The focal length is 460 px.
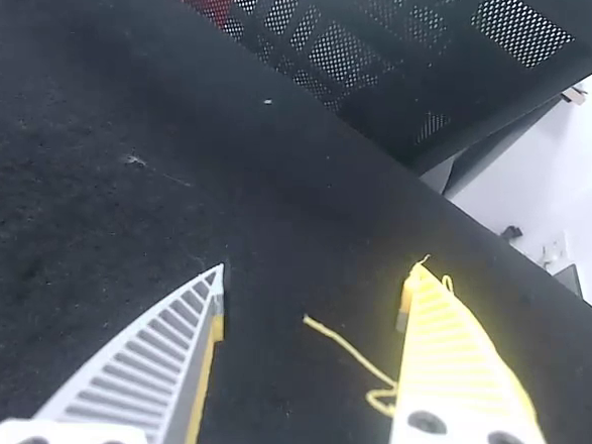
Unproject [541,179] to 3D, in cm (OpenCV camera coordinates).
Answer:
(88.0, -15.5, 168.7)

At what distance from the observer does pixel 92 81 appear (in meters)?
0.277

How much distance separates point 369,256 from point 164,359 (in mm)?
237

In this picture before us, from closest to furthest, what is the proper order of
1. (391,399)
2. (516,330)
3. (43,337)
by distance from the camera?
(43,337) → (391,399) → (516,330)

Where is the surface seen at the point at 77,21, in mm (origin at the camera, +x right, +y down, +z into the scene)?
(-147, -135, 303)

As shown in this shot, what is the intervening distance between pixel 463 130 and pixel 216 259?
11.24 inches

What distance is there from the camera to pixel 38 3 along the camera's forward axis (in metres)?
0.294

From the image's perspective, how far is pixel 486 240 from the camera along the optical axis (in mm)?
411

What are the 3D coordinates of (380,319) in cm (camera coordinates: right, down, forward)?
(5.2, 5.9, 28.3)

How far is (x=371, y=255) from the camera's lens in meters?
0.318

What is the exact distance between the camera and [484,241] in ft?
1.343

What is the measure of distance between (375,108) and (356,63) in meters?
0.050

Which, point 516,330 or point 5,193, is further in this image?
point 516,330

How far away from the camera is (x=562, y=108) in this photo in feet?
5.063

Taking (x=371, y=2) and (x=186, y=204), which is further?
(x=371, y=2)

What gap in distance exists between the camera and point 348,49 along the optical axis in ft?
1.417

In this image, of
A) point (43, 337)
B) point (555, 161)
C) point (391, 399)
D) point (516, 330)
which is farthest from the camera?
point (555, 161)

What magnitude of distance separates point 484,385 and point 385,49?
1.229ft

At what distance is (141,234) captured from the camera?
0.230 metres

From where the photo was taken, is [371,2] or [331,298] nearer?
[331,298]

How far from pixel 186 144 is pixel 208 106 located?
0.158ft

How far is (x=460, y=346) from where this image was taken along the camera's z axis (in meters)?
0.101

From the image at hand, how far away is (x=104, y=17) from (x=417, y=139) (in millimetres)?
300
